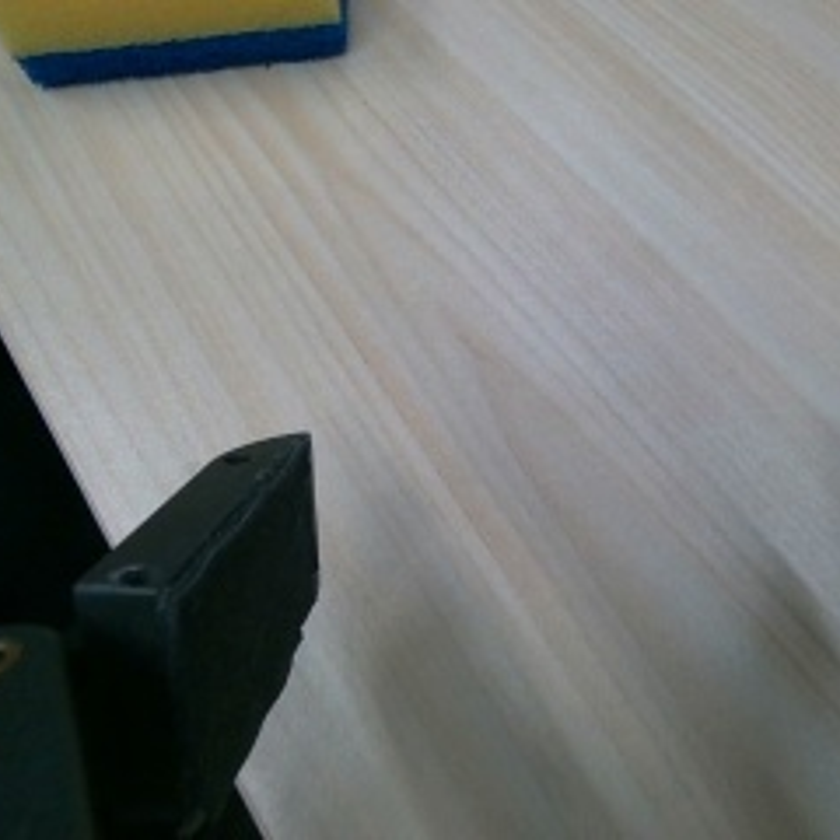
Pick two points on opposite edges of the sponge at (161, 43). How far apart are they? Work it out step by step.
Actual size ≈ 6.8 cm
Endpoints: (5, 43), (344, 43)
Size in pixels = 344 - 5 = 339 px
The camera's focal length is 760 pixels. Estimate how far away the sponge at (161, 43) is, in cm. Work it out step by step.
Distance from the camera = focal length · actual size / size in pixels = 760 · 6.8 / 339 = 15.2 cm
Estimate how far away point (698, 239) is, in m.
0.145
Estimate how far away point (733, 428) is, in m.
0.129
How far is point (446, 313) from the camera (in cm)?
14.0
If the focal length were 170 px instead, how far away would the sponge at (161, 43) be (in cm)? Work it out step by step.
Distance from the camera = focal length · actual size / size in pixels = 170 · 6.8 / 339 = 3.4 cm
